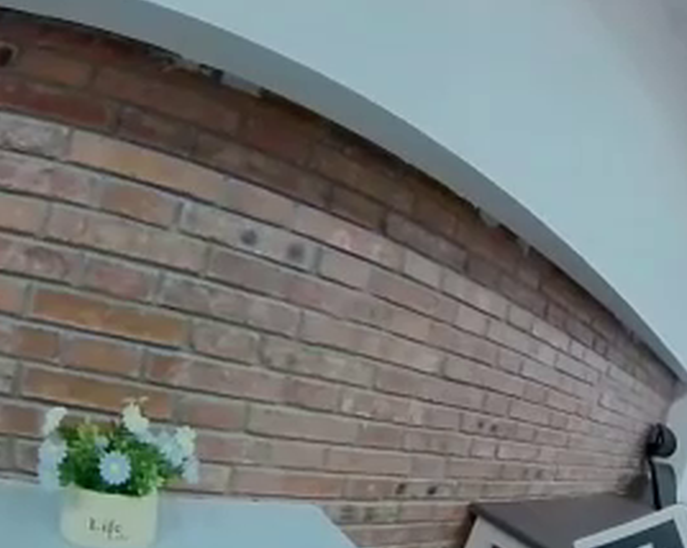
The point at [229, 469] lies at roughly 22 inches from the camera.
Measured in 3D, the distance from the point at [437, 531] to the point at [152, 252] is 35 inches.
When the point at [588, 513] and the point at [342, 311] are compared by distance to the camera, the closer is the point at [342, 311].
